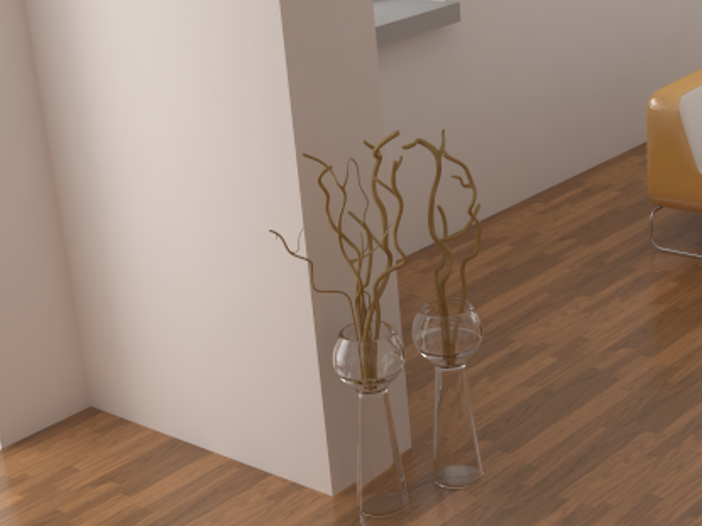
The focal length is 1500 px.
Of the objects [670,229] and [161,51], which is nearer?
[161,51]

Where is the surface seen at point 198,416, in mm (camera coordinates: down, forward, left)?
(476, 4750, 467)

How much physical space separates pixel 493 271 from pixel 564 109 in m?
1.24

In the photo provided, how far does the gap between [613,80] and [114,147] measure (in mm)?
3227

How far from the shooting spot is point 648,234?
619 centimetres

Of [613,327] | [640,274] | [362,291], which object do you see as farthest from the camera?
[640,274]

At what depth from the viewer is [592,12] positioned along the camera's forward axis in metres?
6.89

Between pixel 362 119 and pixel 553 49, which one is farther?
pixel 553 49

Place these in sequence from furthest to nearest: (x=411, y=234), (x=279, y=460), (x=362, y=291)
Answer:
(x=411, y=234), (x=279, y=460), (x=362, y=291)

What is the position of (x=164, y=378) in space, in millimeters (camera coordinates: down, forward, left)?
(359, 4807, 577)

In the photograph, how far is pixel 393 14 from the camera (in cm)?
594

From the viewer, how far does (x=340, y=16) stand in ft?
13.4

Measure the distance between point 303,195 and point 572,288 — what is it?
6.27 feet

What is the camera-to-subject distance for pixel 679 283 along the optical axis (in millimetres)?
5663

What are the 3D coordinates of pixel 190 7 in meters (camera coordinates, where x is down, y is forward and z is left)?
(-0.70, 4.15, 0.44)

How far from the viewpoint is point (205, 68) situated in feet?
13.8

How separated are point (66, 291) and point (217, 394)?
0.70 metres

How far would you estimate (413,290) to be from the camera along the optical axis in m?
5.86

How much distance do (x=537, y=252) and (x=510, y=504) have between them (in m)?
2.01

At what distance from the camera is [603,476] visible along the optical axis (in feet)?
14.3

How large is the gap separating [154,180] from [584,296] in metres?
1.87

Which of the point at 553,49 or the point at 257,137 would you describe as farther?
the point at 553,49

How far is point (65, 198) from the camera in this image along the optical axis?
4.87 meters
